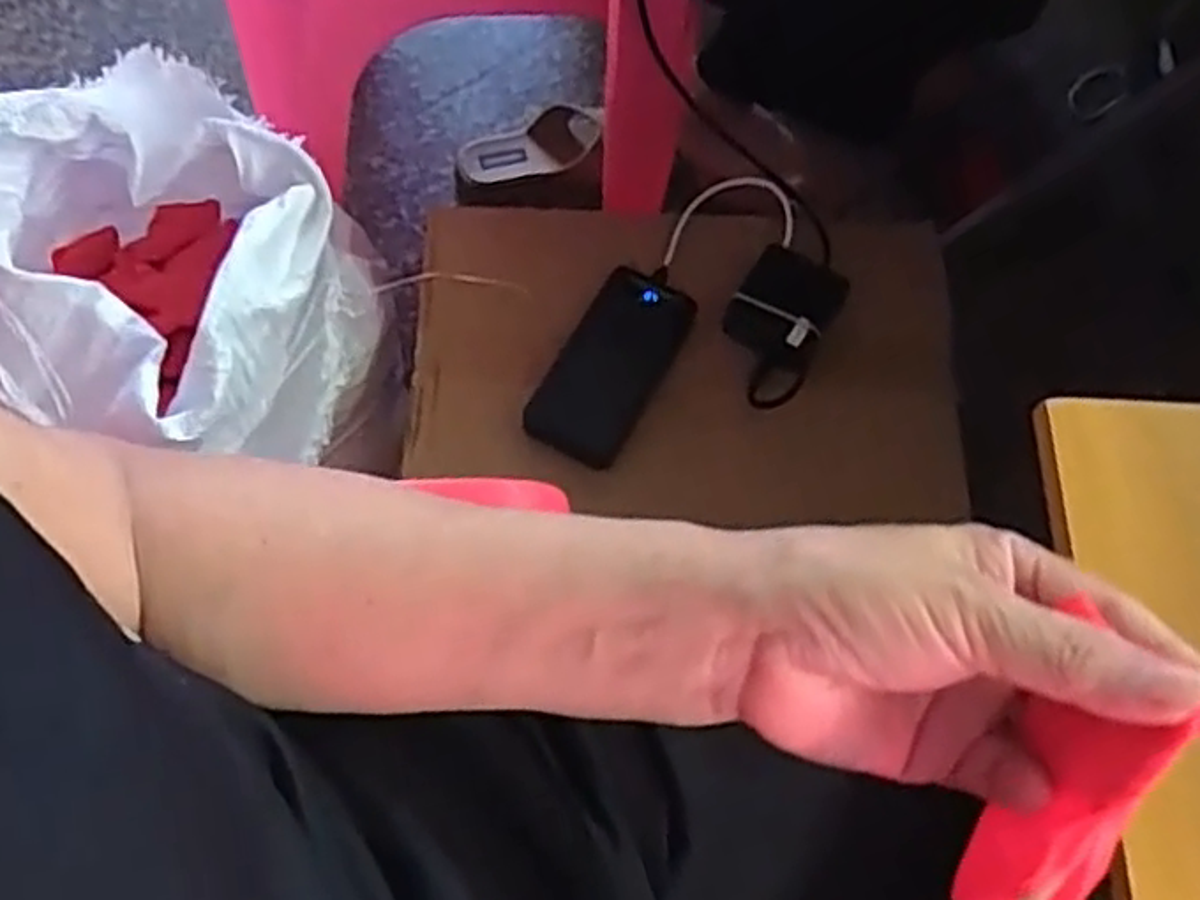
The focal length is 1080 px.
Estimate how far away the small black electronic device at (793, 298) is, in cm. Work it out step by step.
Opposite edges: (814, 260), (756, 352)
True size ≈ 8.4 cm
Size in the image = √((814 − 756)² + (352 − 260)²) = 109 px
Distance = focal length × true size / size in the image = 1080 × 8.4 / 109 = 83.2 cm
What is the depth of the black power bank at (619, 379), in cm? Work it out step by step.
Opposite edges: (664, 268), (553, 448)
True size ≈ 15.9 cm
Size in the image = √((664 − 553)² + (448 − 268)²) = 211 px
Distance = focal length × true size / size in the image = 1080 × 15.9 / 211 = 81.4 cm
